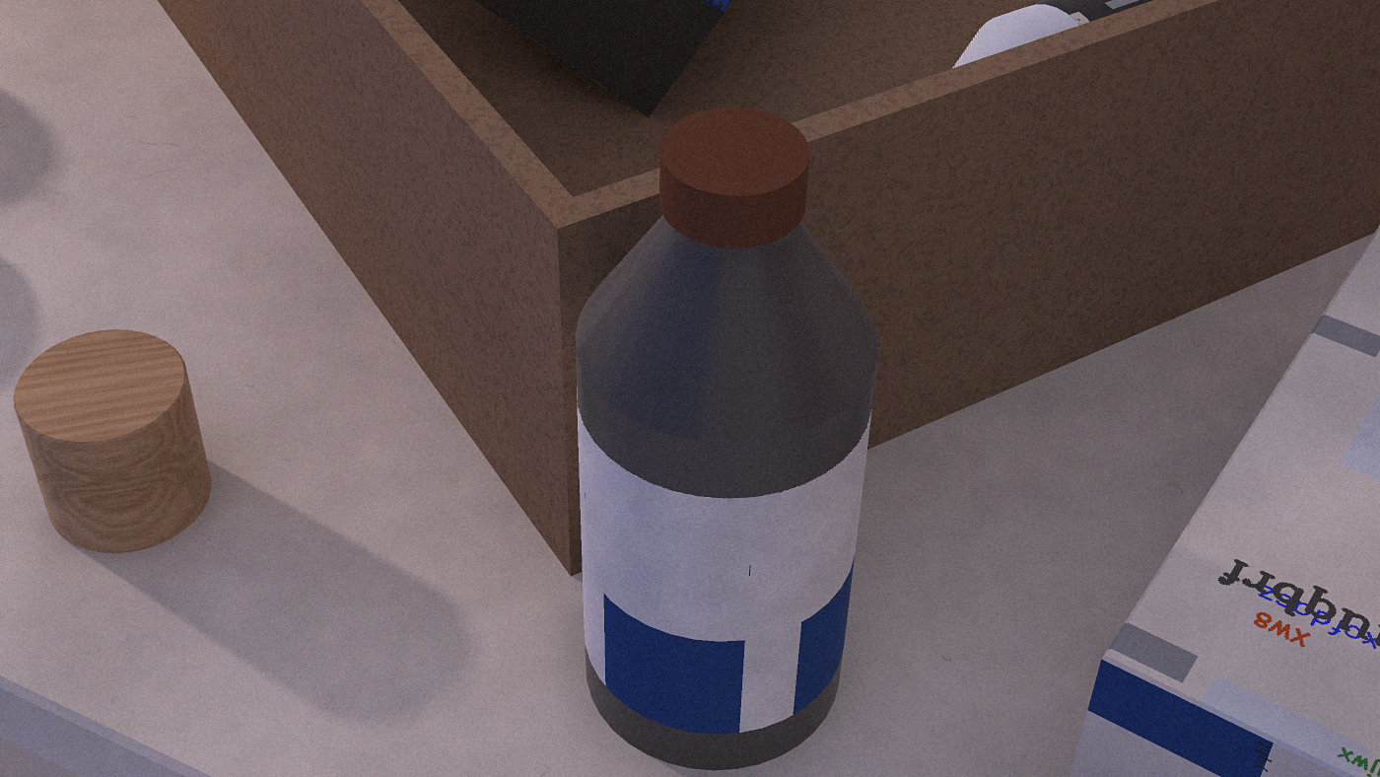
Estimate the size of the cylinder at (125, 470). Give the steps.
Actual span ~ 6.0 cm
Edge pixels: (83, 334), (149, 546)
Span in the image = sqrt((149 - 83)**2 + (546 - 334)**2) = 222 px
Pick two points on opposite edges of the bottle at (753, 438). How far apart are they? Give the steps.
Actual span ~ 6.4 cm
Edge pixels: (578, 438), (867, 438)
Span in the image = 867 - 578 = 289 px
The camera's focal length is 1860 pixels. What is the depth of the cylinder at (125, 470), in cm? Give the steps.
Depth = focal length * actual span / span in the image = 1860 * 6.0 / 222 = 50.3 cm
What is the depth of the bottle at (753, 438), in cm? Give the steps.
Depth = focal length * actual span / span in the image = 1860 * 6.4 / 289 = 41.2 cm
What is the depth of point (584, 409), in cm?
40.5
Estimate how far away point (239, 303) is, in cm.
58.5
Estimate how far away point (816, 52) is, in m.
0.690
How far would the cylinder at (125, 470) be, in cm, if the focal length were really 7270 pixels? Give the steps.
Depth = focal length * actual span / span in the image = 7270 * 6.0 / 222 = 196.5 cm
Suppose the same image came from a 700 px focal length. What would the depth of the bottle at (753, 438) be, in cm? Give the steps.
Depth = focal length * actual span / span in the image = 700 * 6.4 / 289 = 15.5 cm
